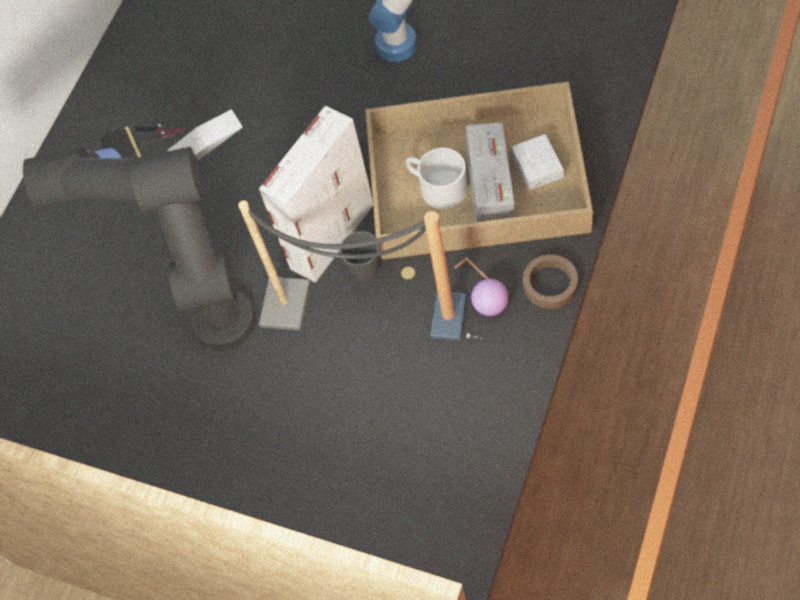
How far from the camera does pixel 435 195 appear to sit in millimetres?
2331

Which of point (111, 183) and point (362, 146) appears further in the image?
point (362, 146)

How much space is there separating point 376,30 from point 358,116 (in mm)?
225

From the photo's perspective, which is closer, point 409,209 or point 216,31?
point 409,209

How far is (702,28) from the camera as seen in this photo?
3394 mm

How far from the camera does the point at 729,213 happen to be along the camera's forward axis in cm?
311.0

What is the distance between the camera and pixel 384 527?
208.6 centimetres

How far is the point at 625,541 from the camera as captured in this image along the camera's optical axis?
9.012 feet

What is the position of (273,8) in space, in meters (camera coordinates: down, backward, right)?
(-0.634, -2.664, -0.275)

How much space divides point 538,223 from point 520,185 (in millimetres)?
136

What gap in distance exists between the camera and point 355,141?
7.220 feet

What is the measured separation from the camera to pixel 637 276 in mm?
3056

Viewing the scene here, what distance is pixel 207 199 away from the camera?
8.029 feet

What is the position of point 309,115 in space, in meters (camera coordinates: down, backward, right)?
(-0.379, -2.517, -0.186)

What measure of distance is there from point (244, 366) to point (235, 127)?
44.9cm

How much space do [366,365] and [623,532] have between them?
0.869 metres

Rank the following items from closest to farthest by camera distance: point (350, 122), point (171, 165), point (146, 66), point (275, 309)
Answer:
point (171, 165)
point (350, 122)
point (275, 309)
point (146, 66)

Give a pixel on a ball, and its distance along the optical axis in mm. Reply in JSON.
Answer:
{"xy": [489, 297], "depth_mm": 2200}
